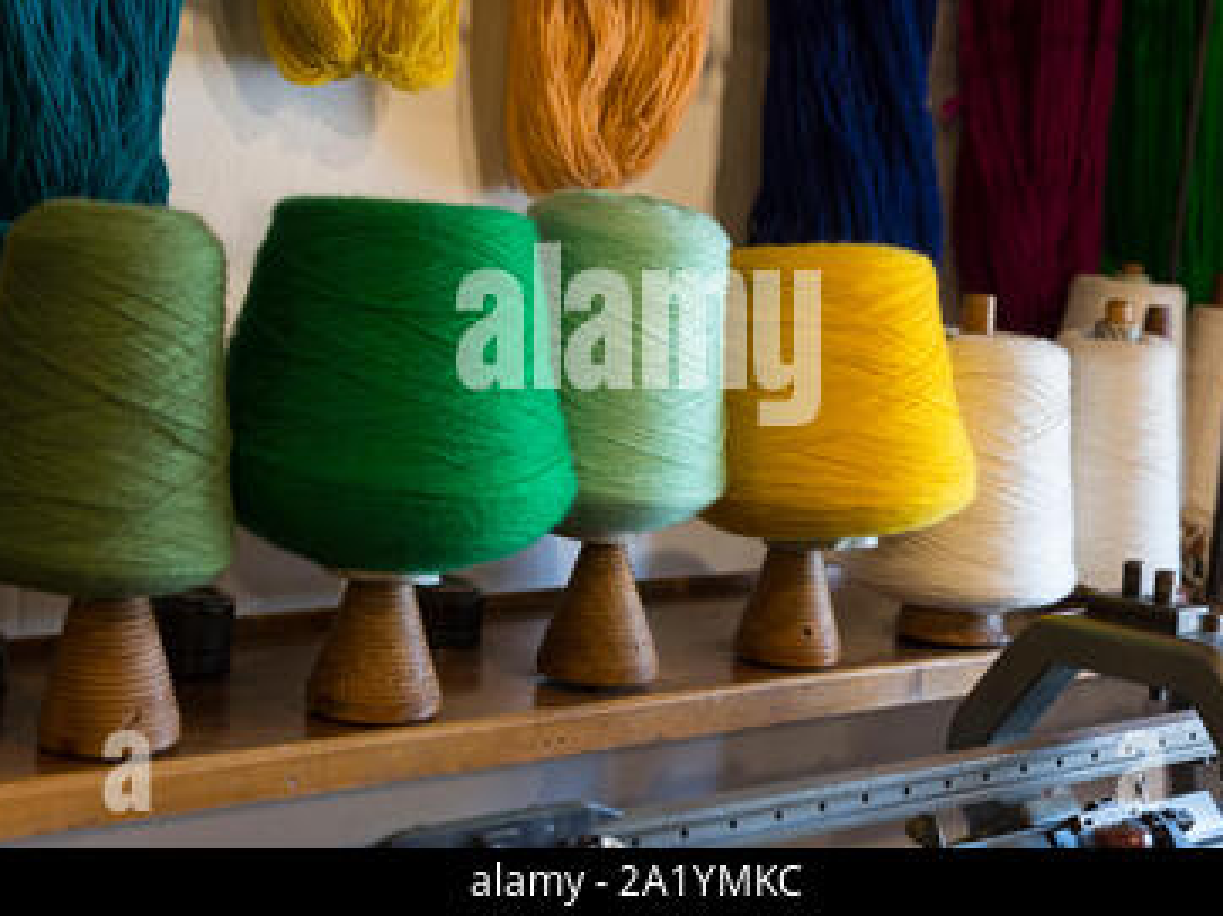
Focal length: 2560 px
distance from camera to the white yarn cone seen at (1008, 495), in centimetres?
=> 138.9 cm
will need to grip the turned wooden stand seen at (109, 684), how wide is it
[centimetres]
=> 7.0 cm
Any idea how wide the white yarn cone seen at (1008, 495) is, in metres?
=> 0.125 m
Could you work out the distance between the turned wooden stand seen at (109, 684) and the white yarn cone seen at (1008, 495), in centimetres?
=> 51.4 cm
